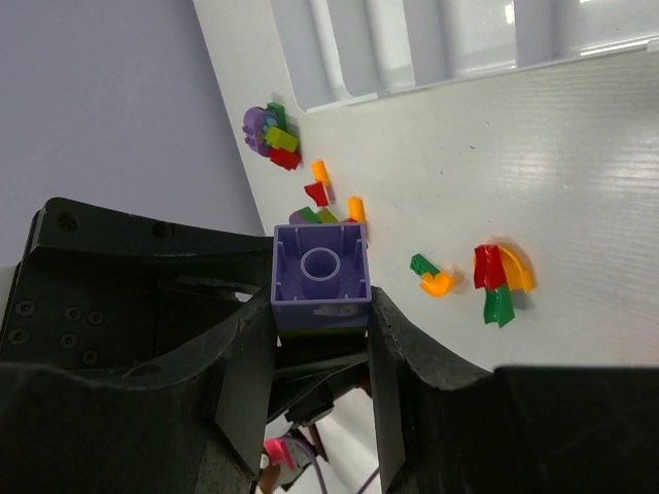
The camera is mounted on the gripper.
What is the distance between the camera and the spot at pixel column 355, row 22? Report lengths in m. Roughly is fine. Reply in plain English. From the viewpoint of this photo, the spot at pixel column 355, row 22 is 0.33 m away.
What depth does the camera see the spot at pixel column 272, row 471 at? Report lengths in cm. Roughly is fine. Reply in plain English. The estimated depth of the spot at pixel column 272, row 471 from the camera is 157 cm.
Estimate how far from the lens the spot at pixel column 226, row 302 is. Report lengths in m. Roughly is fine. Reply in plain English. The camera is separated from the spot at pixel column 226, row 302 by 0.20 m.
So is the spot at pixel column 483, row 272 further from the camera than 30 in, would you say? Nope
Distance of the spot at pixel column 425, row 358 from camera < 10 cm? Yep
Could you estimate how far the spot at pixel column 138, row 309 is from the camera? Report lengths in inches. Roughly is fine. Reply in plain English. The range from the camera to the spot at pixel column 138, row 309 is 7 in.
